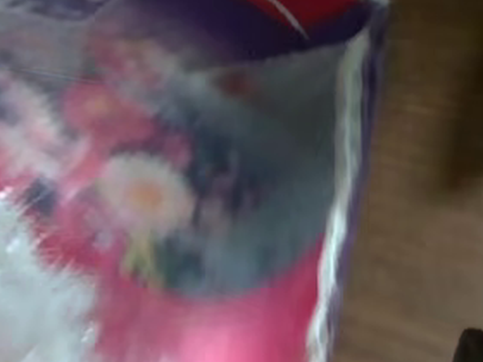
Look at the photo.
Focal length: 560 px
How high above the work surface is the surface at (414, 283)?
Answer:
0.000 m.
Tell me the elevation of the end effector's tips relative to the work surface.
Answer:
0.054 m.
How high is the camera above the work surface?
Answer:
0.109 m.
